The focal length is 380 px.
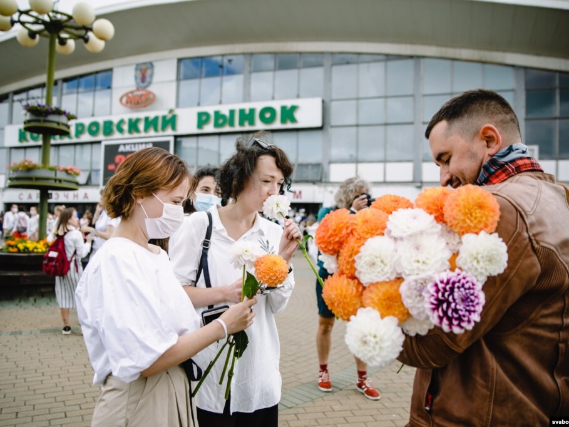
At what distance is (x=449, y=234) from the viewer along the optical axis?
3.80ft

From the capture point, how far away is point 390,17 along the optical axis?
21.7 meters

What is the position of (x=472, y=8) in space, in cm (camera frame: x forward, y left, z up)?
(2026, -1018, 1111)

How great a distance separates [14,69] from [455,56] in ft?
109

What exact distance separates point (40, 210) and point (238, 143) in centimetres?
998

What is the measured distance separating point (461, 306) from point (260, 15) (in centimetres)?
2608

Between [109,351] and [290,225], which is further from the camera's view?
[290,225]

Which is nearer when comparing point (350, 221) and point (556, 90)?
point (350, 221)

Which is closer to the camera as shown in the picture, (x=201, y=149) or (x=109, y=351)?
(x=109, y=351)

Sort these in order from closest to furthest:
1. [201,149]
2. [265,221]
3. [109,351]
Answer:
[109,351] → [265,221] → [201,149]

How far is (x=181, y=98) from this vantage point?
2699 cm

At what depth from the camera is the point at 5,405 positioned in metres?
3.86

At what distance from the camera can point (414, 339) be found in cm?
114

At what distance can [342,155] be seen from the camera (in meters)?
23.5

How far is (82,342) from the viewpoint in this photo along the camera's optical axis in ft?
19.3

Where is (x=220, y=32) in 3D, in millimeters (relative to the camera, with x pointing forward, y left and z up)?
(25492, 4254, 12077)

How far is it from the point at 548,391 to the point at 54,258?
707 centimetres

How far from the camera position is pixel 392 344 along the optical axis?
1055 millimetres

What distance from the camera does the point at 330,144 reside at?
78.0ft

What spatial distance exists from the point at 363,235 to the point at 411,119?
912 inches

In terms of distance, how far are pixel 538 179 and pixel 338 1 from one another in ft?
79.3

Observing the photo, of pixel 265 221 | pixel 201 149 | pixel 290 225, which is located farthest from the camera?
pixel 201 149

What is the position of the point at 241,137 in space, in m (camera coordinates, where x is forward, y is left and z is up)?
(2.64, 0.30, 0.53)
